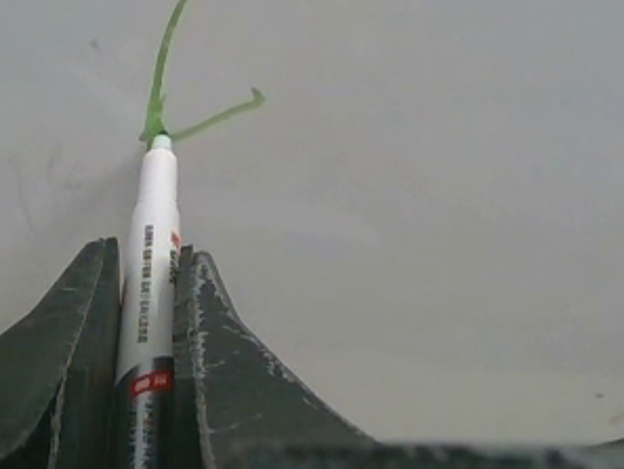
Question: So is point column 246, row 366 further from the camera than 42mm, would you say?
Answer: yep

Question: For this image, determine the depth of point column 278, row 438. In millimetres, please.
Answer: About 73mm.

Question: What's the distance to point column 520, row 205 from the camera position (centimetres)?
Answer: About 24.7cm.

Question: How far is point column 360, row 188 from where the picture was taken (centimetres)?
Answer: Depth: 21.4cm.

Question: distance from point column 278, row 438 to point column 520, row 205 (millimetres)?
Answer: Estimated: 186mm.

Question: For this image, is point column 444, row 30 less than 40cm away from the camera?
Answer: yep

